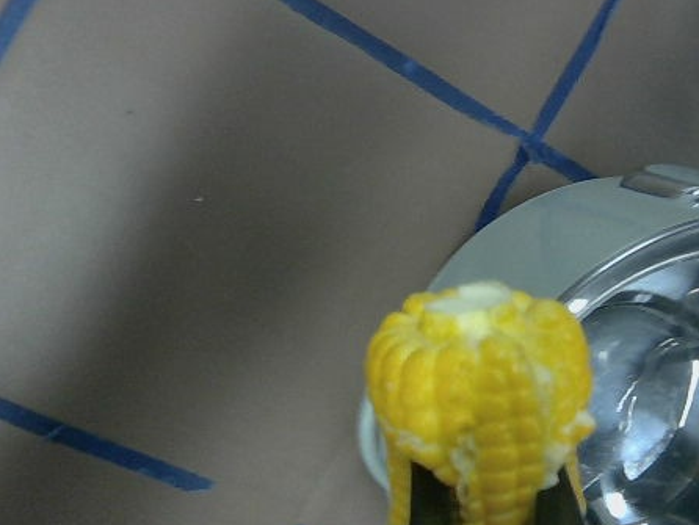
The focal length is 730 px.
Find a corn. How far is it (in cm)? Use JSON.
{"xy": [478, 373], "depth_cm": 13.3}
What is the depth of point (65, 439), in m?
0.350
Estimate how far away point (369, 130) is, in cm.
36.6
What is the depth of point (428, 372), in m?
0.136
